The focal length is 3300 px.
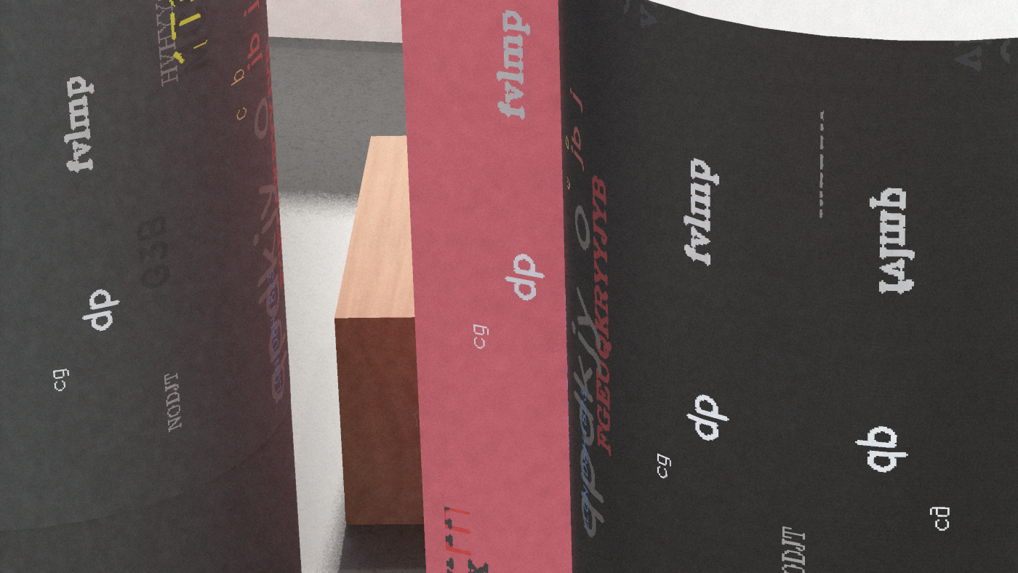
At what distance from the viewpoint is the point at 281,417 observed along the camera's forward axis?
1.762 ft

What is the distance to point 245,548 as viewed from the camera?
53.1cm

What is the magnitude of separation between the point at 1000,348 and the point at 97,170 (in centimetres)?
16.4

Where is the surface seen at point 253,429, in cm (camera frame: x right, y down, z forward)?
(-4.1, 2.3, 52.6)

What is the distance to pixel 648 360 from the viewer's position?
0.39 m

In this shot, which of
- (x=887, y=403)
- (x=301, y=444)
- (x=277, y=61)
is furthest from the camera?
(x=277, y=61)

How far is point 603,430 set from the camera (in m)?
0.41

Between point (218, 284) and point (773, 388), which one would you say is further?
point (218, 284)

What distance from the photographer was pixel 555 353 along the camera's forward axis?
501 mm

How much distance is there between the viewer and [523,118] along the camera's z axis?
0.49 meters

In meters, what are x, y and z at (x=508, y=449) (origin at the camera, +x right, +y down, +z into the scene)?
(0.000, 0.025, 0.512)

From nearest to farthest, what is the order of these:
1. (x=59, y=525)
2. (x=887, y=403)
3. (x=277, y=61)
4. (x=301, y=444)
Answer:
1. (x=887, y=403)
2. (x=59, y=525)
3. (x=301, y=444)
4. (x=277, y=61)

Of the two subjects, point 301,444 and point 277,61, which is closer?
point 301,444

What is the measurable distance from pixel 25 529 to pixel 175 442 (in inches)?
1.04

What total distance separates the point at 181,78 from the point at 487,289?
5.6 cm

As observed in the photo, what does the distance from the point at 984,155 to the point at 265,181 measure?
18.0 cm

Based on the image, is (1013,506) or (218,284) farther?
(218,284)

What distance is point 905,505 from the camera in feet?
1.25

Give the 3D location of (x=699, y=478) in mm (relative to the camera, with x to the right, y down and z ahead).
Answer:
(23, 23, 393)

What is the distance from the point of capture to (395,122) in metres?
0.77

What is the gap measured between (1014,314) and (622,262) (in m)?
0.05

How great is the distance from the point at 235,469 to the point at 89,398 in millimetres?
33

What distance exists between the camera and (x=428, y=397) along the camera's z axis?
51.6cm
